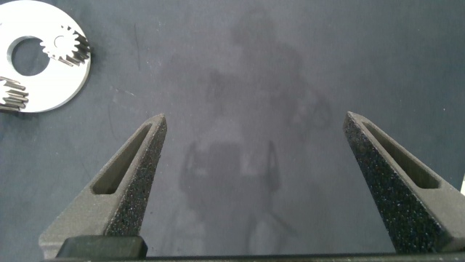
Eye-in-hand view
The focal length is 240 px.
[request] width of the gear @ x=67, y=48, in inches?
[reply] around 2.1 inches
